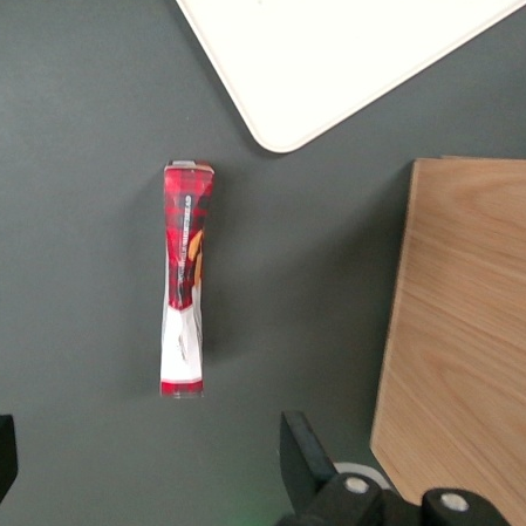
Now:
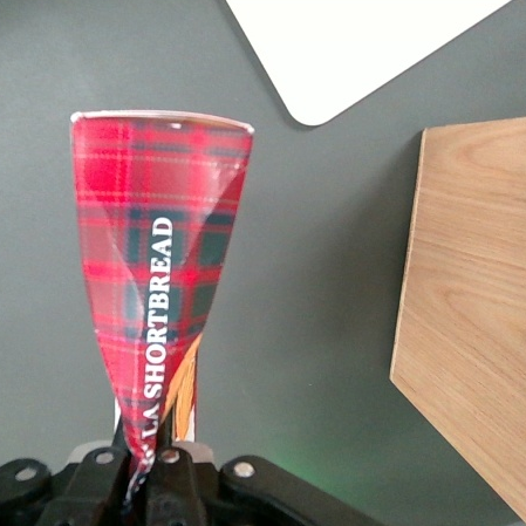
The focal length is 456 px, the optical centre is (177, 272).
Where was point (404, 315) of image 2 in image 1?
[389, 379]
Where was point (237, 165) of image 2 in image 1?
moved
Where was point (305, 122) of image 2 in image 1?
[271, 148]
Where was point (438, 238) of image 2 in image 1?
[431, 295]
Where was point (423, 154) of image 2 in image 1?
[414, 189]
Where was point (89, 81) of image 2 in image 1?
[5, 93]
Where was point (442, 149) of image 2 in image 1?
[438, 187]
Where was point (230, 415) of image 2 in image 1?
[184, 485]
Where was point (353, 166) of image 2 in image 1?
[330, 202]
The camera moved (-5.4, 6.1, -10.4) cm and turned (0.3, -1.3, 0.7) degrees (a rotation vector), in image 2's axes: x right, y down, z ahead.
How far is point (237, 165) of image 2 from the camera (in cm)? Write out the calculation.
In image 1: it moved, so can't triangulate
Depth ≈ 10.6 cm
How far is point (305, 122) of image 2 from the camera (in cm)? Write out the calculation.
In image 1: (271, 148)
Lens distortion: small
With the camera's turn undone = (271, 148) rotated by (-0.3, 1.3, -0.7) degrees = (280, 149)
Disparity in y = 149 - 122 = 27 px
Pixels from centre = 149 - 272 = -123 px
Depth = (focal length × move down - pixels from centre × move ahead) / disparity = (456 × 6.1 - (-123) × (-10.4)) / 27 = (2781.6 - 1279.2) / 27 = 1502.4 / 27 = 55.6 cm
